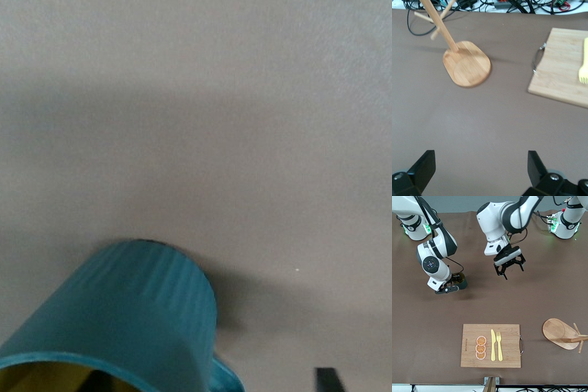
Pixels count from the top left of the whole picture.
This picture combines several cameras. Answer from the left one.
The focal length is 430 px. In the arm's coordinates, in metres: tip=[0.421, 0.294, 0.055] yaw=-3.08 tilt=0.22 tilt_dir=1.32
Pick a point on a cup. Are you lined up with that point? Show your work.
Cup: pixel (140, 304)
Going straight down, the gripper lands at: (214, 382)
Error right in the picture ≈ -0.023 m
Error up in the picture ≈ 0.037 m
Picture right, in the arm's axes = (cos(yaw), sin(yaw)) = (cos(-3.08), sin(-3.08)) = (-0.998, -0.062)
Picture up, in the arm's axes = (-sin(yaw), cos(yaw)) = (0.062, -0.998)
Move = error right · picture right + error up · picture up = -0.023 · (-0.998, -0.062) + 0.037 · (0.062, -0.998) = (0.025, -0.036) m
Target = tip + move = (0.421, 0.294) + (0.025, -0.036) = (0.446, 0.258) m
Distance to move = √(0.025² + (-0.036)²) = 0.044 m
Lined up (within 0.02 m)? 0.044 ≥ 0.02, so no
